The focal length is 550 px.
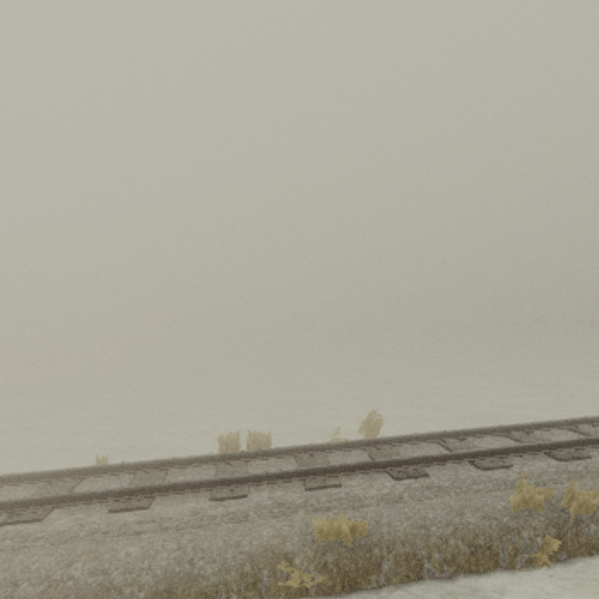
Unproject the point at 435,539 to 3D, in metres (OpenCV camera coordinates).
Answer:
(1.75, 3.11, 6.54)

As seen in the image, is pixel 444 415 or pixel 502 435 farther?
pixel 444 415

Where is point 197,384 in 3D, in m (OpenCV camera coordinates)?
(-5.73, 5.09, 31.61)

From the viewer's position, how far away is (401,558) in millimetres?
6384

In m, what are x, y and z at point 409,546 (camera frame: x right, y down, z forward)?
(1.41, 3.16, 6.48)

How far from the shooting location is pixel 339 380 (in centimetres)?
3023

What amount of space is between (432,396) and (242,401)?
881 centimetres

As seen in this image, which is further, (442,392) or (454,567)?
(442,392)

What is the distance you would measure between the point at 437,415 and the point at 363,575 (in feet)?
46.2

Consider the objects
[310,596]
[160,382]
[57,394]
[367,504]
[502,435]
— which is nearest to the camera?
[310,596]

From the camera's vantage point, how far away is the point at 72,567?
6.48 metres

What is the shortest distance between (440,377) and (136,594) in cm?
2536

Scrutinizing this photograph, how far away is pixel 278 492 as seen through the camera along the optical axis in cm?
804

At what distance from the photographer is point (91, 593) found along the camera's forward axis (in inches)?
243

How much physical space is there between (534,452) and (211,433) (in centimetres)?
1280

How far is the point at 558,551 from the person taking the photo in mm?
6476

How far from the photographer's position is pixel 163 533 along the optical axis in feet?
23.5

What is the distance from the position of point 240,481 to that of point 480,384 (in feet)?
68.3

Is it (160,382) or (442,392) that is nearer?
(442,392)

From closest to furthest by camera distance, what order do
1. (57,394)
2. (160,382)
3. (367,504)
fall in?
(367,504), (57,394), (160,382)
